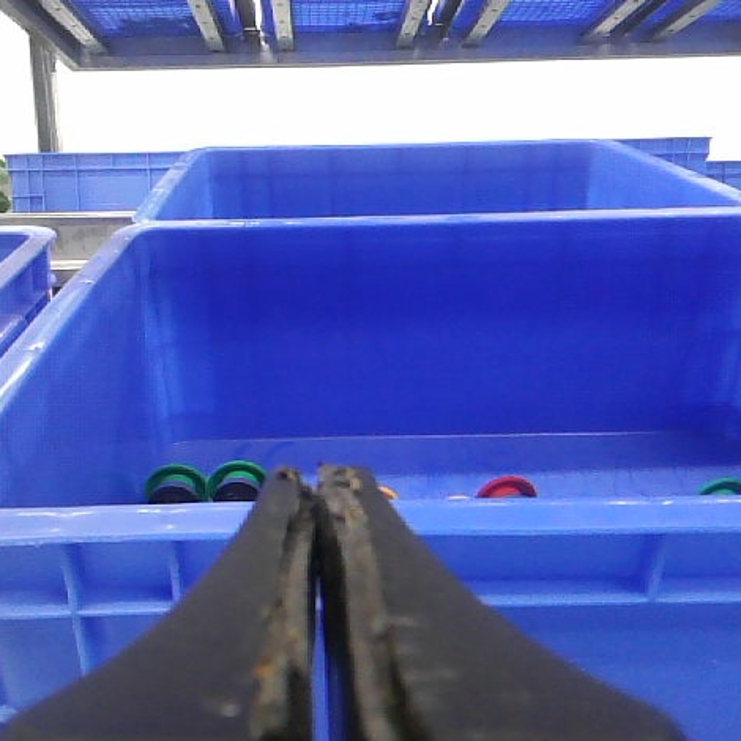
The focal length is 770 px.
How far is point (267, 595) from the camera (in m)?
0.079
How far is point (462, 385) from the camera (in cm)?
53.7
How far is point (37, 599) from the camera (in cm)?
21.9
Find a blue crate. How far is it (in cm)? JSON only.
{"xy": [495, 177], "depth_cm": 81.0}
